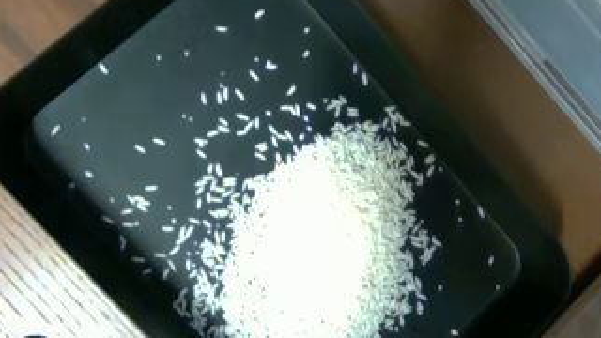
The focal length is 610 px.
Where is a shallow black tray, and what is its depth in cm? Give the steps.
Pixel: (109, 87)
Edges: (147, 333), (414, 79)
Span in the image = √((414 - 147)² + (333 - 79)²) = 369 px
Physical span ≈ 19.9 cm
Depth = focal length × physical span / span in the image = 610 × 19.9 / 369 = 32.9 cm
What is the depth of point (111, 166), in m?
0.325
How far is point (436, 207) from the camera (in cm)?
35.3
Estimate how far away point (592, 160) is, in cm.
37.1
